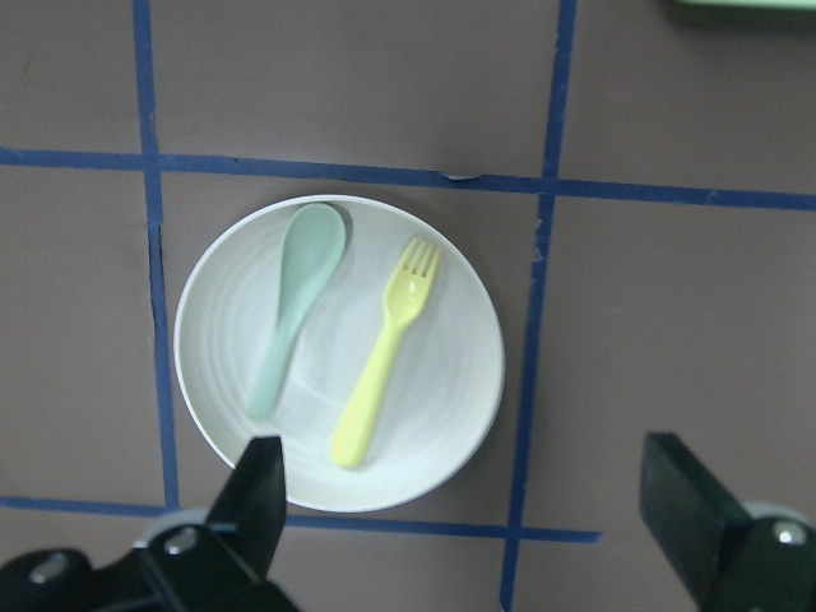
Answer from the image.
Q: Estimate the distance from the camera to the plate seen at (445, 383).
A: about 39.7 centimetres
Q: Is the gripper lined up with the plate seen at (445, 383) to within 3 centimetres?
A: no
